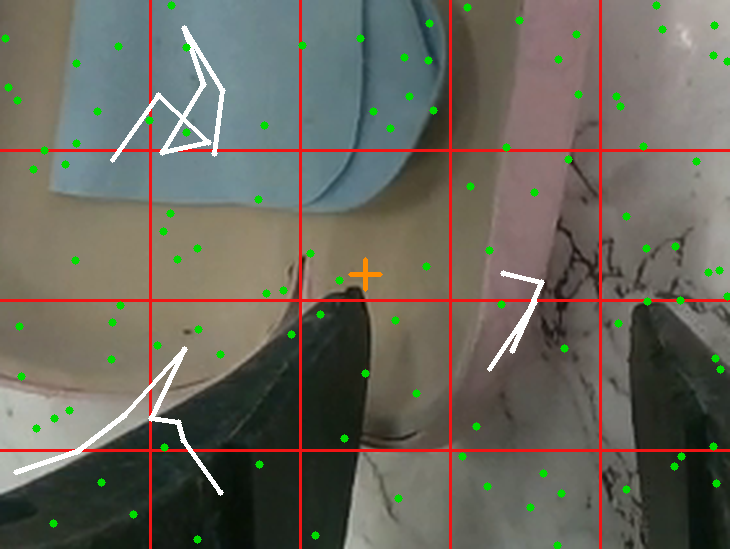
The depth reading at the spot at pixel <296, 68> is 175 millimetres.
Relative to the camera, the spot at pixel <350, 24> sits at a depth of 172 millimetres.
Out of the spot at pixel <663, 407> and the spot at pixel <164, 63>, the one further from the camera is the spot at pixel <164, 63>.
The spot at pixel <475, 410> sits 145 millimetres from the camera.
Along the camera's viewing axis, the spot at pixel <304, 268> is 177 millimetres out.
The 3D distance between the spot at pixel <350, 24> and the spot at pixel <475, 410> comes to 69 millimetres.
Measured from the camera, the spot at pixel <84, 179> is 180 millimetres away.
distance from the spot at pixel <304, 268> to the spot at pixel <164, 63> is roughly 43 millimetres
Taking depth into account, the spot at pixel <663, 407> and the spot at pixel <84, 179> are 112 millimetres apart.
